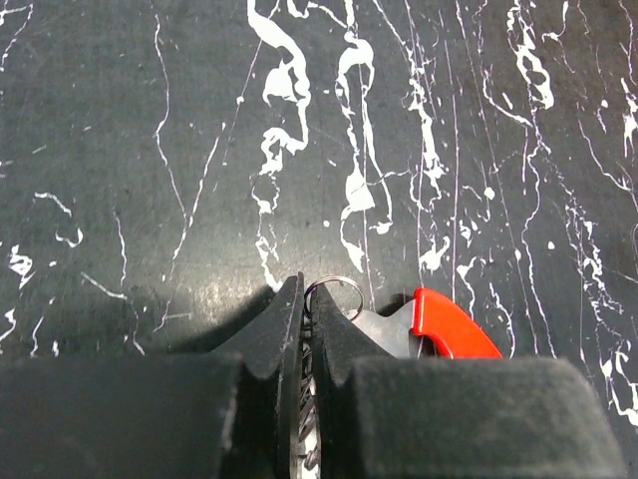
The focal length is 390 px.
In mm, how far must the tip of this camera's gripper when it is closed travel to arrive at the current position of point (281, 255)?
21

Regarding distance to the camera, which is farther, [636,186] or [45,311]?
[636,186]

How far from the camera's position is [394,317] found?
0.166m

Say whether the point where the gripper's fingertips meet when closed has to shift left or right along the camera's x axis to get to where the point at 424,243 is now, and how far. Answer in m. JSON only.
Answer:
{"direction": "right", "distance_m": 0.056}

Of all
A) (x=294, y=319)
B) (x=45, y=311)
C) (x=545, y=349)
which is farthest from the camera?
(x=545, y=349)

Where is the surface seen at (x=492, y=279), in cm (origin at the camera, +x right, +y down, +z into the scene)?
(9.2, 1.9, 19.8)

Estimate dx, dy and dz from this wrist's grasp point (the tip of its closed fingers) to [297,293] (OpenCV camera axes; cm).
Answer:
(-0.3, -0.2, -2.2)

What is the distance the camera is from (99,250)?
139 mm

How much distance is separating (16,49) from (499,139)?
0.759 ft

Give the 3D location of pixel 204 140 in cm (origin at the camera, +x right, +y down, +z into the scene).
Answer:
(-4.4, -4.2, 16.1)

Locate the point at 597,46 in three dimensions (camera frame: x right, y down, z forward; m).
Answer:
(0.205, -0.140, 0.276)

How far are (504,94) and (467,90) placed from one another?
0.096 feet

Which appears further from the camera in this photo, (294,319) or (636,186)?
(636,186)

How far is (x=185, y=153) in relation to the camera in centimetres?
15.8

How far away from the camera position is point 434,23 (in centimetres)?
22.3

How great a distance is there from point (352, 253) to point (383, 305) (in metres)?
0.027

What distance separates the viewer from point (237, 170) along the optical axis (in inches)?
6.44

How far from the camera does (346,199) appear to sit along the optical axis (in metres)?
0.179

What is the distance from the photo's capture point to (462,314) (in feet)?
0.563

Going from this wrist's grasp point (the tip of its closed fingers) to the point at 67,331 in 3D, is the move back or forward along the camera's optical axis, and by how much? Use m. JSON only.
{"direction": "back", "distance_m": 0.019}

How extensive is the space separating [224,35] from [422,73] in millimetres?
106

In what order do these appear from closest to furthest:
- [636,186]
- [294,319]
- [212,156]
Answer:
[294,319] < [212,156] < [636,186]

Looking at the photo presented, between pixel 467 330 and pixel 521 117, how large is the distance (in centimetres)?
14.2

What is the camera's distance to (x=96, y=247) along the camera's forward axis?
139mm

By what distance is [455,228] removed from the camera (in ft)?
0.645

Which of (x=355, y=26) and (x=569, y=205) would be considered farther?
(x=569, y=205)
